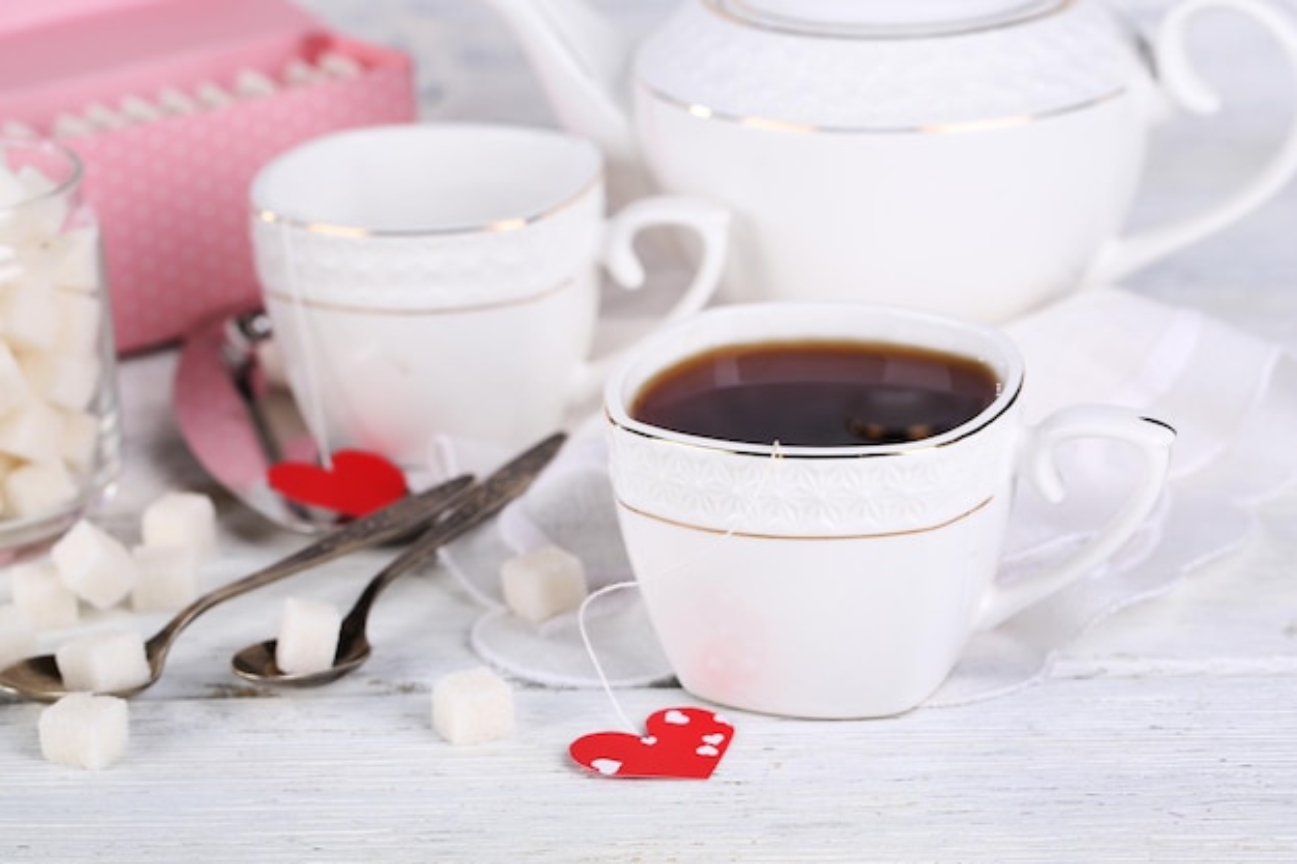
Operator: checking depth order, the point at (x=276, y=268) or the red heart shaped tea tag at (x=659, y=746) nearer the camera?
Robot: The red heart shaped tea tag at (x=659, y=746).
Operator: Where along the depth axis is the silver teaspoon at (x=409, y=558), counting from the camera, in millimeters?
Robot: 683 mm.
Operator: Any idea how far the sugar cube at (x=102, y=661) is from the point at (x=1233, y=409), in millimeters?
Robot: 266 mm.
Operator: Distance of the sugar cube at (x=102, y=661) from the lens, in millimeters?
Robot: 638 mm.
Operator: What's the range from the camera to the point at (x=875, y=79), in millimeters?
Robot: 724 mm.
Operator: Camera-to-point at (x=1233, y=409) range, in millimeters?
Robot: 730 mm.
